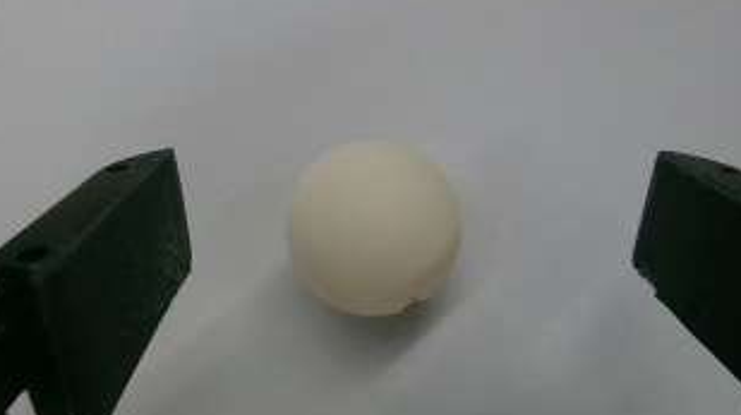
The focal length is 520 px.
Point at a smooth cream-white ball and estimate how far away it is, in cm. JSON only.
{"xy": [372, 214], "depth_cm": 10.5}
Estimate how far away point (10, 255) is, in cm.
6.4
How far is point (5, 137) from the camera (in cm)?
14.6
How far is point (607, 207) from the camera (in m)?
0.15
